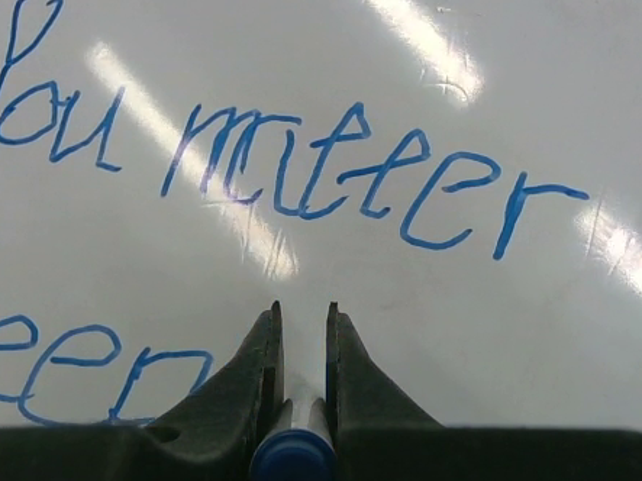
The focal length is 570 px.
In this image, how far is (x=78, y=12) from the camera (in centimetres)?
22.2

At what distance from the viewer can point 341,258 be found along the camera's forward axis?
198 millimetres

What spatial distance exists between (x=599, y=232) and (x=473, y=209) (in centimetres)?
4.2

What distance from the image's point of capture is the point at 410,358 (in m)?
0.19

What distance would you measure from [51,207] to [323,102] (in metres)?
0.11

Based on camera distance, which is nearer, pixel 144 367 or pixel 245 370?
pixel 245 370

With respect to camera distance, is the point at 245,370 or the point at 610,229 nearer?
the point at 245,370

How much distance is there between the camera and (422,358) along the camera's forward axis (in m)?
0.19

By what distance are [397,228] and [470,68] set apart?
62 millimetres

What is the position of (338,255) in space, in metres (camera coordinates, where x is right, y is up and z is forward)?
(0.006, -0.005, 0.199)

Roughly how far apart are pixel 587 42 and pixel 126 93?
0.17 metres

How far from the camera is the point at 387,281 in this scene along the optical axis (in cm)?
19.5

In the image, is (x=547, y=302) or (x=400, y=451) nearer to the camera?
(x=400, y=451)

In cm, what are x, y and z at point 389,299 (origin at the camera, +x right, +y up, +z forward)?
(2.3, -2.0, 19.5)

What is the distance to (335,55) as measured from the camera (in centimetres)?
20.6

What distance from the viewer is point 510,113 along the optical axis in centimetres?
19.6

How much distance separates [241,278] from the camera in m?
0.20

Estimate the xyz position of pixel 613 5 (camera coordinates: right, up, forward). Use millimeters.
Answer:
(101, 81, 193)

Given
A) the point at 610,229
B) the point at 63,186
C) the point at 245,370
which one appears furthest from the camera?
the point at 63,186

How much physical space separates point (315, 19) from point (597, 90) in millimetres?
102

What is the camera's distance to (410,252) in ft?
0.64

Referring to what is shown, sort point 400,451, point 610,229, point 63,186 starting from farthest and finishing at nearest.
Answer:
point 63,186
point 610,229
point 400,451

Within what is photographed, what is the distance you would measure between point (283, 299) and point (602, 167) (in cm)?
11.8
